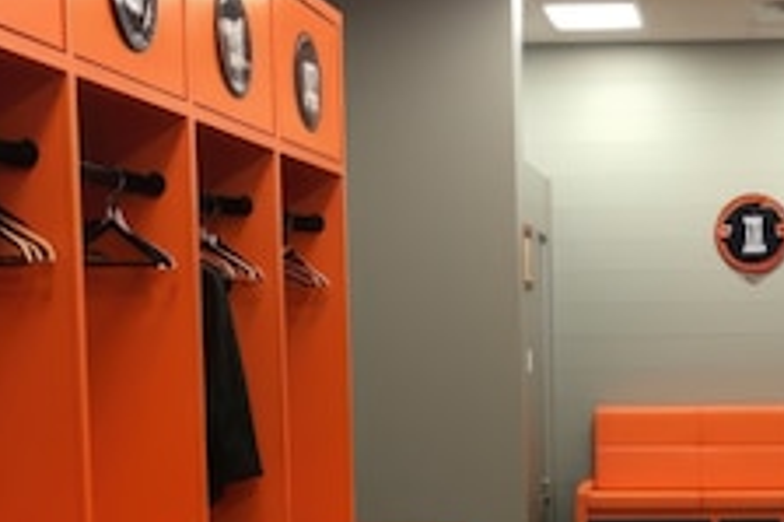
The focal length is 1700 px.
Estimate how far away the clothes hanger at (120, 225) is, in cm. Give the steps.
Edge pixels: (84, 164), (172, 269)
Physical size ≈ 34.7 cm
Apparent size = √((172 - 84)² + (269 - 164)²) = 137 px
Depth = focal length × physical size / apparent size = 1700 × 34.7 / 137 = 430.6 cm
